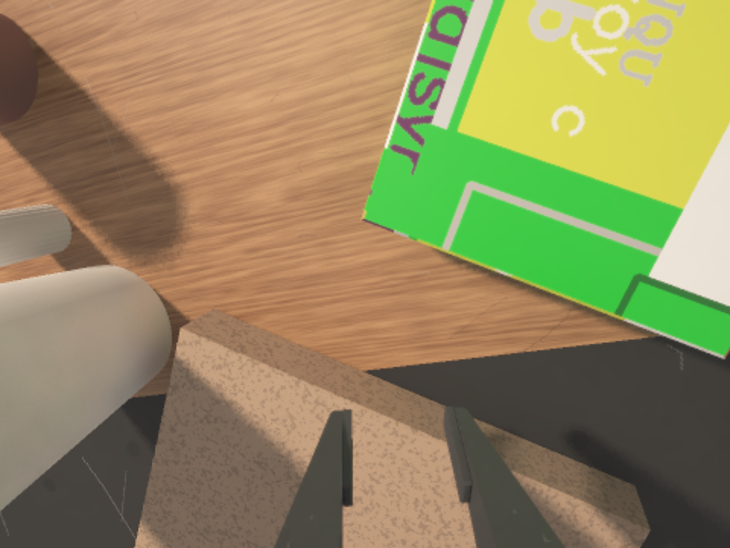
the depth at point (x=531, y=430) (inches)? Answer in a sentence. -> Point (x=531, y=430) appears at a camera distance of 6.4 in.
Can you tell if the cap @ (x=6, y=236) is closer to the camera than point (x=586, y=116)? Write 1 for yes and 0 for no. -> 0
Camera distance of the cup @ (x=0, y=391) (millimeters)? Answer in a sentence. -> Relative to the camera, the cup @ (x=0, y=391) sits at a depth of 120 mm.
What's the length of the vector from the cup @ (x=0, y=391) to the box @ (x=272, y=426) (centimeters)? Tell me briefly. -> Straight-line distance, the cup @ (x=0, y=391) to the box @ (x=272, y=426): 7.2 cm.
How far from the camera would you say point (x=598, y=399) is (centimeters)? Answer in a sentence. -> Point (x=598, y=399) has a depth from the camera of 15.5 cm.
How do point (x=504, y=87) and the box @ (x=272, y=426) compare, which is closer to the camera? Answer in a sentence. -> Between point (x=504, y=87) and the box @ (x=272, y=426), the one closer to the camera is point (x=504, y=87).
